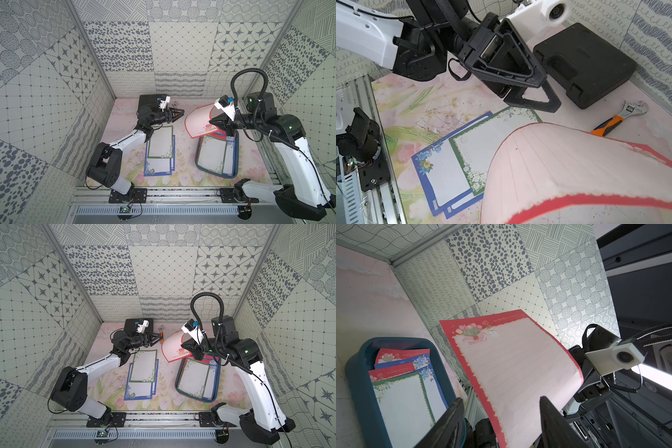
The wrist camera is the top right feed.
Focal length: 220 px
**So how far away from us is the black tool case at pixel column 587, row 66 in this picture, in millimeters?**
Maybe 595 mm.

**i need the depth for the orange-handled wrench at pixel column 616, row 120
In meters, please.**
Roughly 0.557 m from the viewpoint.

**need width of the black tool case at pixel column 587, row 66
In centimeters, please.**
Something like 23.2 cm.

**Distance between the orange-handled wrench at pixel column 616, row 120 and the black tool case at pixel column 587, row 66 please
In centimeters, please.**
Approximately 15.6 cm.

